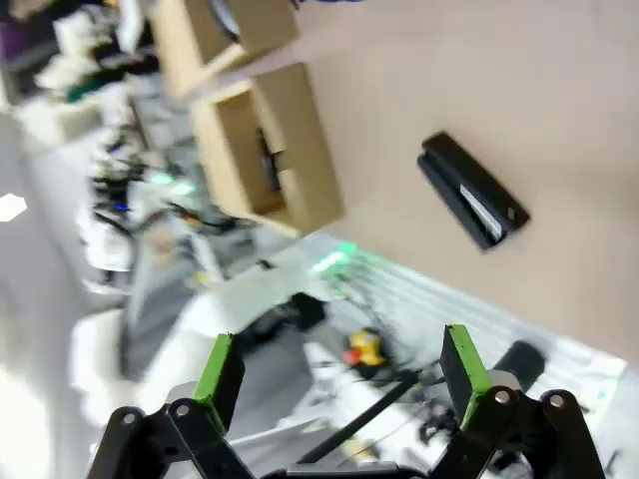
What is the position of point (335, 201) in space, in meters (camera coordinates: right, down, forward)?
(0.026, -0.069, 0.546)

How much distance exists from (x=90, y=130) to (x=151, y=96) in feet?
4.664

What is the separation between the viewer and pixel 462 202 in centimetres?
32.6

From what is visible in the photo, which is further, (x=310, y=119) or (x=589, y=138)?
(x=310, y=119)

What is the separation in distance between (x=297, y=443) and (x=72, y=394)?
220.9cm

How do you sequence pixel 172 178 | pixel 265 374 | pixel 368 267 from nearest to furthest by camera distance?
pixel 368 267
pixel 172 178
pixel 265 374

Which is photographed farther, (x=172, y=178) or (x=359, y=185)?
(x=172, y=178)

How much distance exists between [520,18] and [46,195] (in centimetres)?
615.1

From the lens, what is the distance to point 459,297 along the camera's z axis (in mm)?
623

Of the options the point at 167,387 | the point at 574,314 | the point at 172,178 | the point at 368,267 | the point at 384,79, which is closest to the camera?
the point at 574,314

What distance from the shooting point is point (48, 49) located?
12.581 feet

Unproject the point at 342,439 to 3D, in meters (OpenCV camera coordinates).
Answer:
(0.042, 0.339, 0.579)

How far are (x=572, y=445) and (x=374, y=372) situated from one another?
0.945 m

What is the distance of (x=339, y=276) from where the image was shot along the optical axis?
2.955 ft

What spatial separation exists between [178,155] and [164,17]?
166.3 centimetres

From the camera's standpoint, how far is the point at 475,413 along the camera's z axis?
0.286 ft

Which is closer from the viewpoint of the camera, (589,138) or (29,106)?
(589,138)

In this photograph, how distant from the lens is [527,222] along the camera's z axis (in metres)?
0.287

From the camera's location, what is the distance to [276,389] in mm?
3562

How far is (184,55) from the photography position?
59.1 centimetres

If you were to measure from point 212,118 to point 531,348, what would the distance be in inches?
26.94

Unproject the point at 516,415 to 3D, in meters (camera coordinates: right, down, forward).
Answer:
(0.058, 0.049, 0.087)

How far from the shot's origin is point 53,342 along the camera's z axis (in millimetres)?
2936
